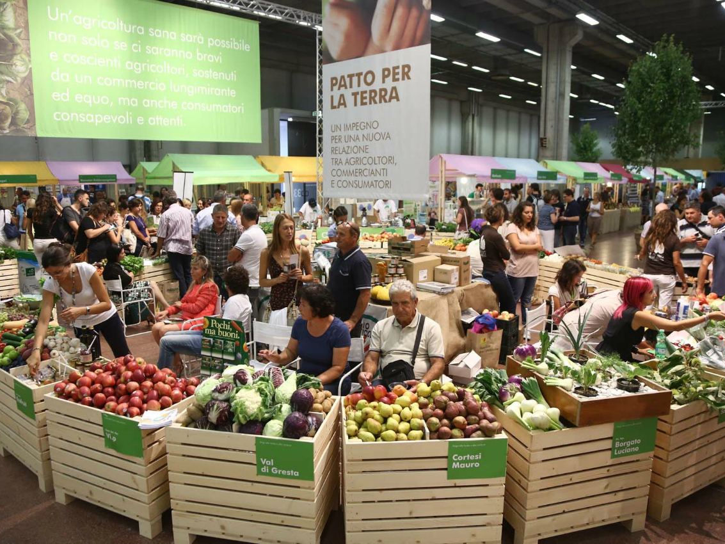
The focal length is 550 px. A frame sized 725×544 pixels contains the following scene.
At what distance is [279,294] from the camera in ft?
16.5

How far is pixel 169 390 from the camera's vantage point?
317 cm

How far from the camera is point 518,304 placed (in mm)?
7994

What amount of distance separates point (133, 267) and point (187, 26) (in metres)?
3.96

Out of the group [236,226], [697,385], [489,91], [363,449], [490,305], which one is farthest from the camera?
[489,91]

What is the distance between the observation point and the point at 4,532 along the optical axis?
9.91 feet

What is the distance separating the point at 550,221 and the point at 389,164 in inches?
304

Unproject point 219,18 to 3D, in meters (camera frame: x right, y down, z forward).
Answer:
(-2.28, -4.04, 8.77)

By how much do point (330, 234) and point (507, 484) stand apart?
650 centimetres

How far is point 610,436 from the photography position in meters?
2.86

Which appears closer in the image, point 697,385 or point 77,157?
point 697,385

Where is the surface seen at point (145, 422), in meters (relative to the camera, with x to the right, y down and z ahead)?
(-1.13, 0.78, 2.86)

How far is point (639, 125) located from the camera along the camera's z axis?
13.9 metres

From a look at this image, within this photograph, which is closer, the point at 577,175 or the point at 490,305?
the point at 490,305

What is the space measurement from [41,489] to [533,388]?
120 inches

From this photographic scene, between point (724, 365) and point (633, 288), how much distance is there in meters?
0.71

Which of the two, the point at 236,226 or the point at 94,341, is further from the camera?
the point at 236,226

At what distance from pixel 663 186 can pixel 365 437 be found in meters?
29.4

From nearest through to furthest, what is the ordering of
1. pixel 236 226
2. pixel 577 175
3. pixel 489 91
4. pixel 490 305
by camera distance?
pixel 490 305, pixel 236 226, pixel 577 175, pixel 489 91

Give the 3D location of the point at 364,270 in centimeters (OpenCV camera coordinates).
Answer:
(1, -1, 426)

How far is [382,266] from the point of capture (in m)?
5.27

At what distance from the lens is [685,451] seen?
3.19m

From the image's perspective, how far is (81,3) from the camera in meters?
7.48
